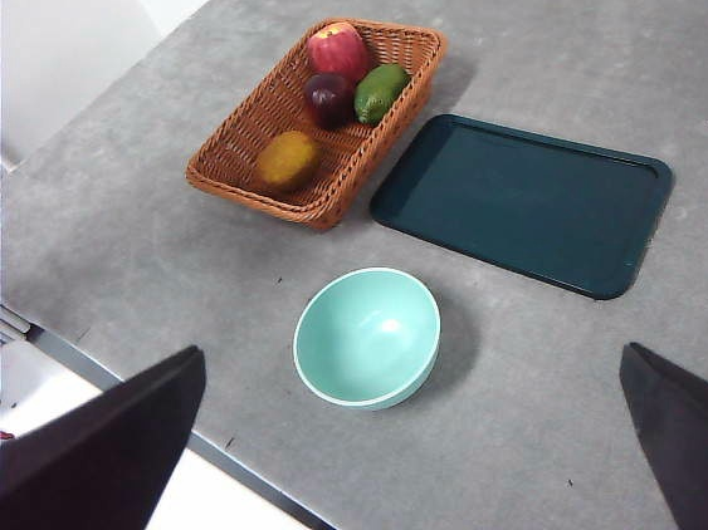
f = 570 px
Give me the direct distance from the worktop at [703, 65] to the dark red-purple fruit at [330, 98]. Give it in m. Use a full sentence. In the real scene, the worktop at [703, 65] and the dark red-purple fruit at [330, 98] are separated by 0.408 meters, point to point.
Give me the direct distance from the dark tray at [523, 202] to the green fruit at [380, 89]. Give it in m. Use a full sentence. In the real scene, the dark tray at [523, 202] and the green fruit at [380, 89] are separated by 0.202 meters, point to point.
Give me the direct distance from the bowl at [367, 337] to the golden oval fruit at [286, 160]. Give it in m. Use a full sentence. In the real scene, the bowl at [367, 337] and the golden oval fruit at [286, 160] are separated by 0.210 meters, point to point.
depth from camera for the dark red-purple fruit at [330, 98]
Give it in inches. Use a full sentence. The dark red-purple fruit at [330, 98] lies at roughly 24.9 inches from the camera.
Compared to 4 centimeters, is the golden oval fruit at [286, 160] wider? yep
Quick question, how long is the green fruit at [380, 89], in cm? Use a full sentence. The longest side of the green fruit at [380, 89] is approximately 7.8 centimeters.
